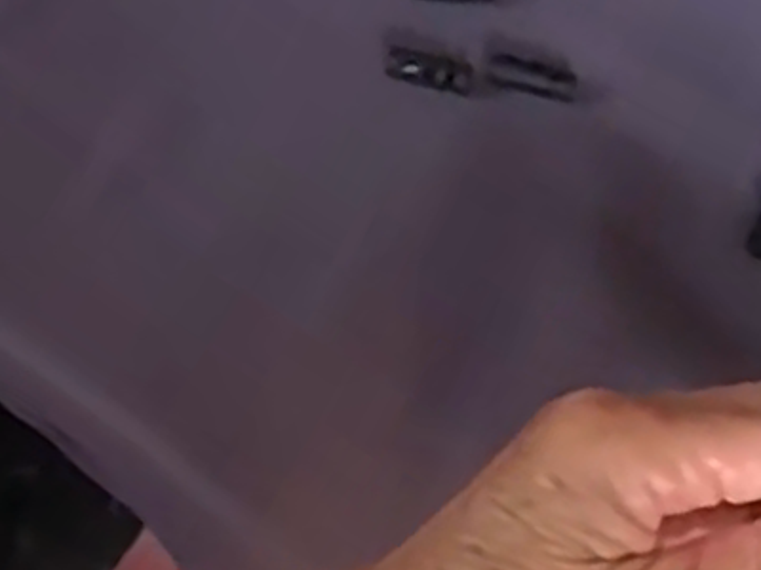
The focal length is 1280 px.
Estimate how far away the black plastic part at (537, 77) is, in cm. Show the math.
Edge pixels: (486, 66), (578, 86)
Real span ~ 2.7 cm
Apparent span = sqrt((578 - 486)**2 + (86 - 66)**2) = 94 px
Depth = focal length * real span / apparent span = 1280 * 2.7 / 94 = 36.8 cm
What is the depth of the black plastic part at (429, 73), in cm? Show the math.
Edge pixels: (385, 62), (473, 76)
Real span ~ 2.6 cm
Apparent span = sqrt((473 - 385)**2 + (76 - 62)**2) = 89 px
Depth = focal length * real span / apparent span = 1280 * 2.6 / 89 = 37.4 cm
